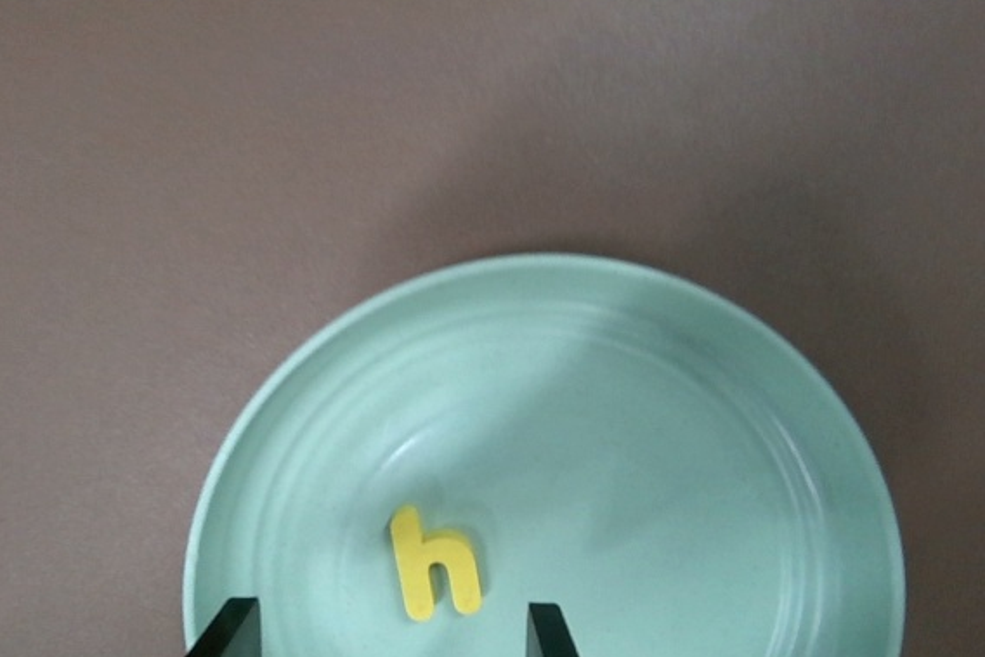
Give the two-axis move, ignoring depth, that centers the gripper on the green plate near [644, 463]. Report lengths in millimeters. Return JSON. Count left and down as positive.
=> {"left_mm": -73, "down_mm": -39}
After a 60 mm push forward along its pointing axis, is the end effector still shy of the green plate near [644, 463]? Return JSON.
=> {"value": false}
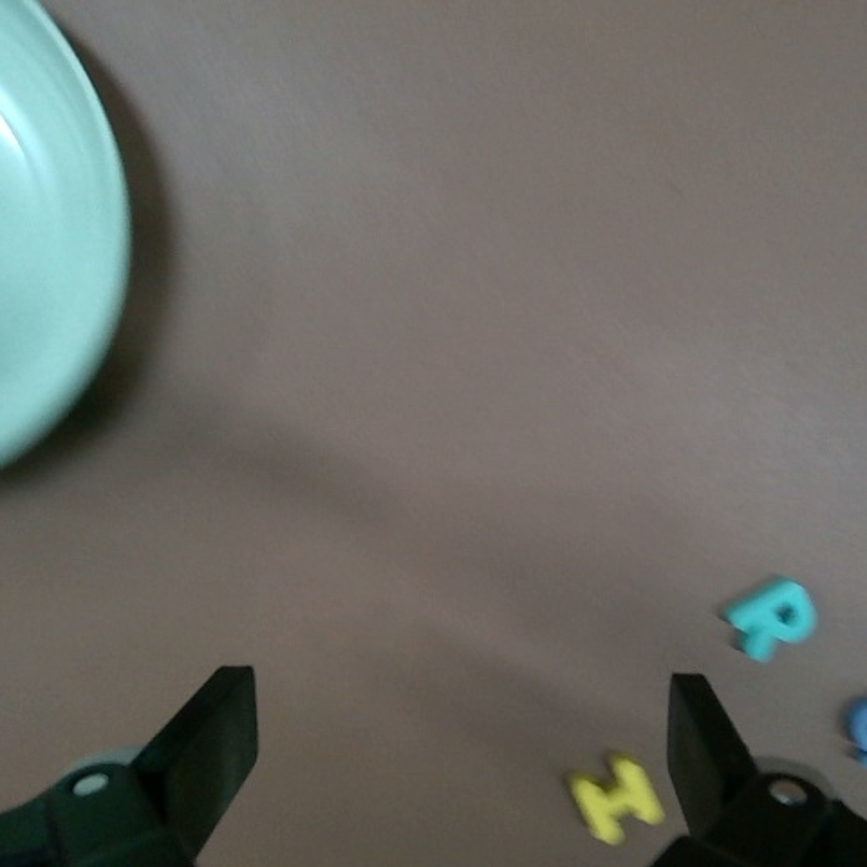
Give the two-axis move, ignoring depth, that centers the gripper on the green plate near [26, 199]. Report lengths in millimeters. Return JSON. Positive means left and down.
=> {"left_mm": 165, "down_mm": -142}
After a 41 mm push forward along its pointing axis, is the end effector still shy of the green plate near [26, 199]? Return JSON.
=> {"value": true}
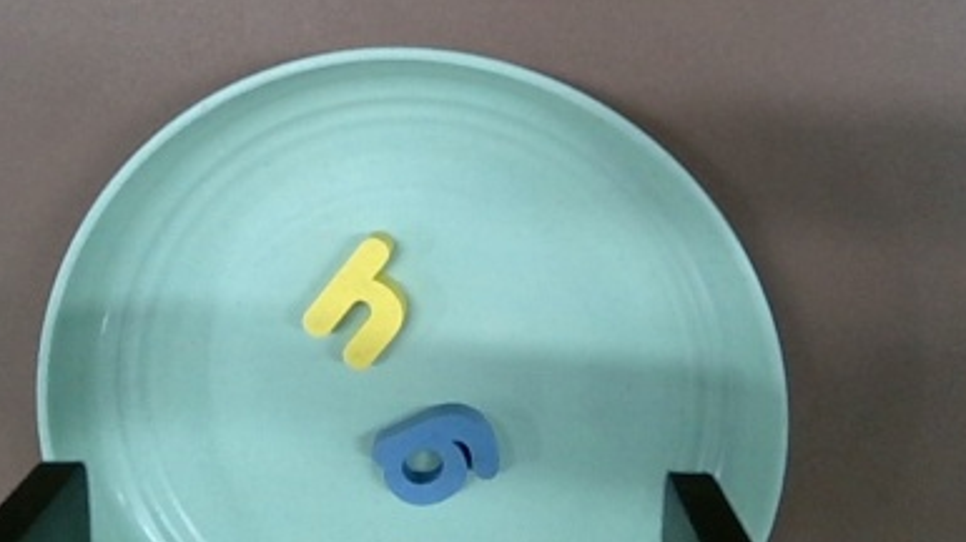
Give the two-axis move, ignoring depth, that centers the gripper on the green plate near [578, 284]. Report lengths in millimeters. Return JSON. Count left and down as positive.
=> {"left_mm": -49, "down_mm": -16}
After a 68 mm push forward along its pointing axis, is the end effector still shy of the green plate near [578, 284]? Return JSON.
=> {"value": true}
